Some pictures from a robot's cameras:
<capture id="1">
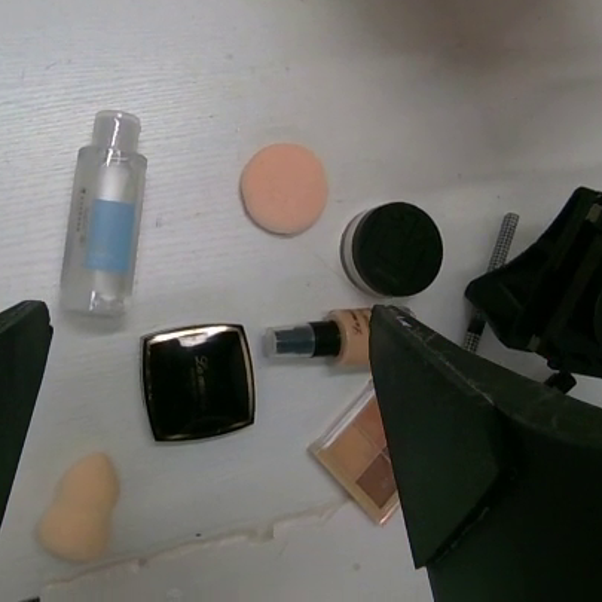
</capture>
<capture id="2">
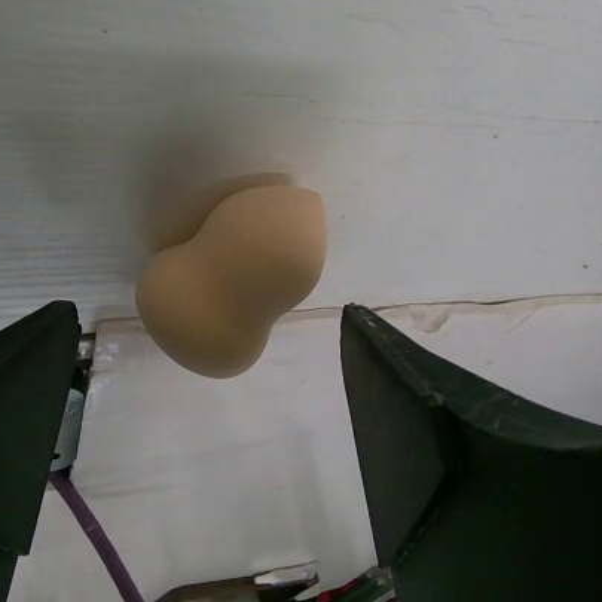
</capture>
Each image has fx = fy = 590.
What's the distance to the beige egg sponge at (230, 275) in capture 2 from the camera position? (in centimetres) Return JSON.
{"result_cm": 14.7}

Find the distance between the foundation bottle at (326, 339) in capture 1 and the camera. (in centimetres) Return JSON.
{"result_cm": 36.0}

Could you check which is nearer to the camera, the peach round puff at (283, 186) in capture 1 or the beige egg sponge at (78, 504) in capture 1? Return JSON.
{"result": "beige egg sponge"}

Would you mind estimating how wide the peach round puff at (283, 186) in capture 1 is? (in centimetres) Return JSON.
{"result_cm": 6.0}

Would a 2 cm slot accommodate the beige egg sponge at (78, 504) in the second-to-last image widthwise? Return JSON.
{"result": false}

